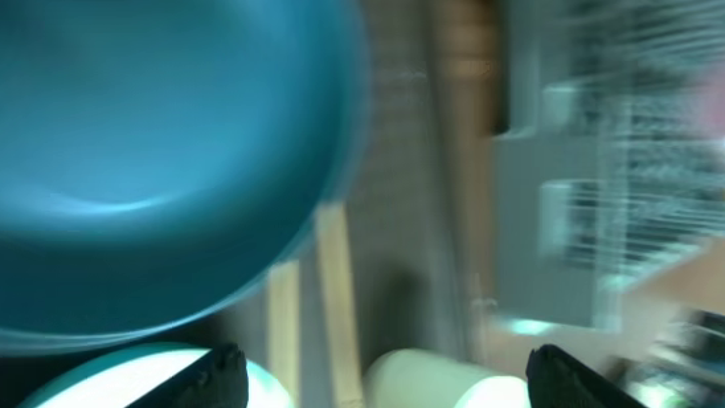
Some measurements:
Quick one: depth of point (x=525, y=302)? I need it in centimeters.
It's 33.9 cm away.
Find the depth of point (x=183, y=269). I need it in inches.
Roughly 7.4 in.
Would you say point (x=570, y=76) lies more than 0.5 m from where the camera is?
no
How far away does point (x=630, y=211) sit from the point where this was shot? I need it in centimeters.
Roughly 49.4 cm from the viewpoint.
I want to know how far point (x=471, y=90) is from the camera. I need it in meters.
Roughly 0.335 m.
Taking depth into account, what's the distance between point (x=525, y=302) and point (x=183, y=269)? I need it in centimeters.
Close to 26.3 cm.
